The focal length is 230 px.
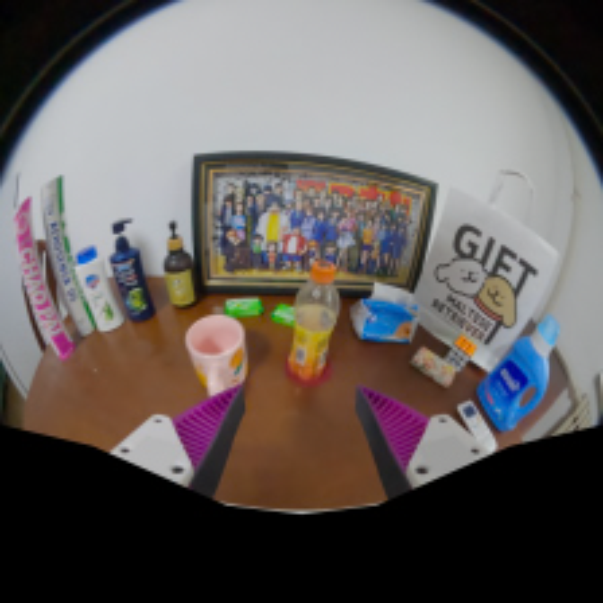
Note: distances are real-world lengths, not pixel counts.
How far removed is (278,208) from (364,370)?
40.1cm

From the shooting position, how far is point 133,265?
0.392 meters

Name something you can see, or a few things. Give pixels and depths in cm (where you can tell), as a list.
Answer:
- white gift bag (488, 270): 38.3 cm
- orange-capped bottle (316, 327): 32.2 cm
- pink cup (216, 351)
- wooden tabletop (135, 378): 34.4 cm

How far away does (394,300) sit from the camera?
477mm

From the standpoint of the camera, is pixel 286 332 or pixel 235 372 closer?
pixel 235 372

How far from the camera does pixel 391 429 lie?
0.309 feet

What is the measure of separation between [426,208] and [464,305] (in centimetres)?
27.7

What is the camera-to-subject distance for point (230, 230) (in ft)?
1.728

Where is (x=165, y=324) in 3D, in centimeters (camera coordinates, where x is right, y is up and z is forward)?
(-31.8, -5.6, 47.7)

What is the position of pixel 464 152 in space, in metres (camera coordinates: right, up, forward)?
(0.516, 0.474, 0.490)

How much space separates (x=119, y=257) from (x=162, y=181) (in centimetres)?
26.2

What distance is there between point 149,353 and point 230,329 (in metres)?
0.201

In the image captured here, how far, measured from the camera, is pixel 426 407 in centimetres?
36.0

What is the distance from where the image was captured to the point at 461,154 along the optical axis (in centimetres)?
49.7

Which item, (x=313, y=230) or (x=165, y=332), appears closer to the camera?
(x=165, y=332)

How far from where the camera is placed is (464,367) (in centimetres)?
44.5

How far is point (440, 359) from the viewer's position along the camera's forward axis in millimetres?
440

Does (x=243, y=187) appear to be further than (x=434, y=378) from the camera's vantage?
Yes
